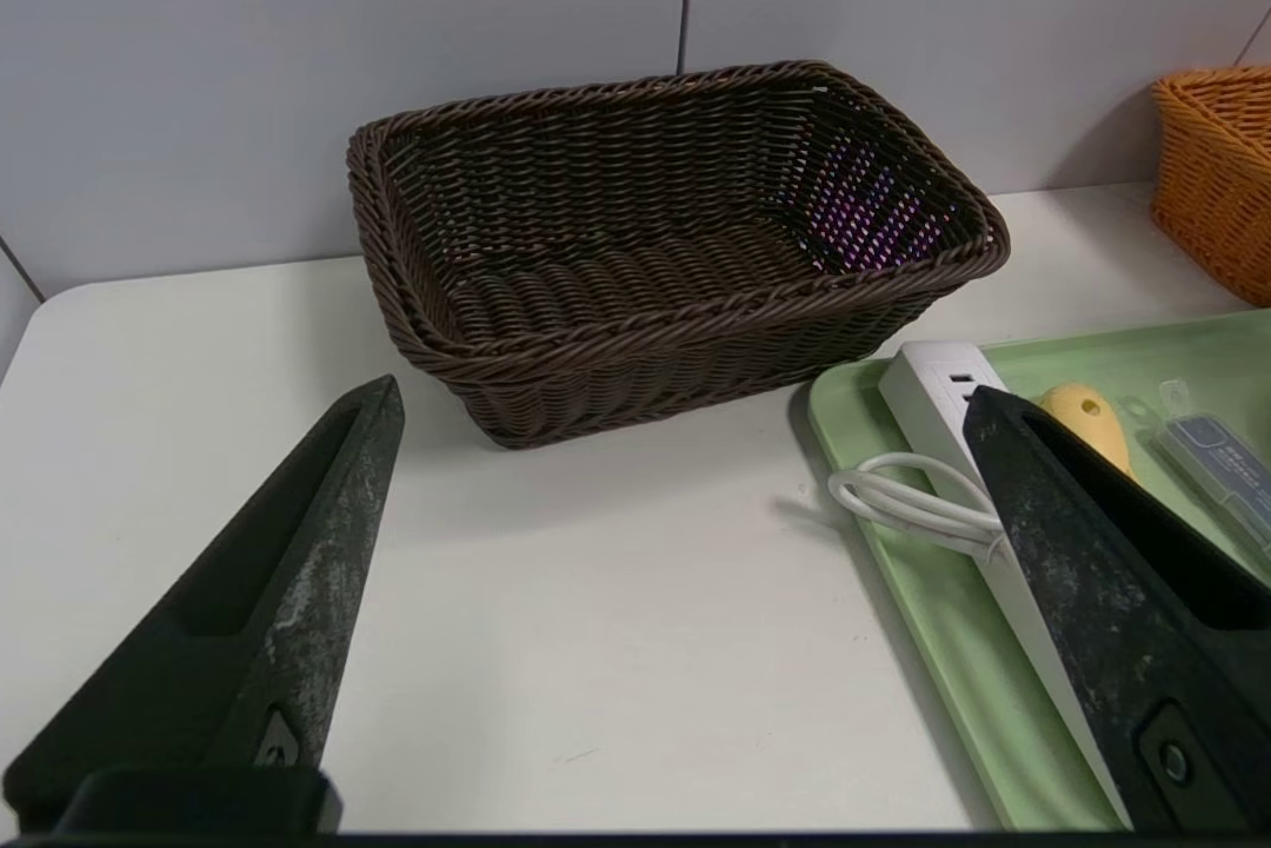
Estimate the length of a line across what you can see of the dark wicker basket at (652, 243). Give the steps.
Actual span ~ 18.9 cm
Edge pixels: (649, 79), (719, 400)
Span in pixels = sqrt((719 - 649)**2 + (400 - 79)**2) = 329 px
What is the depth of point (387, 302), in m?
0.312
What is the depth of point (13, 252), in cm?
44.1
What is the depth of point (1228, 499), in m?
0.365
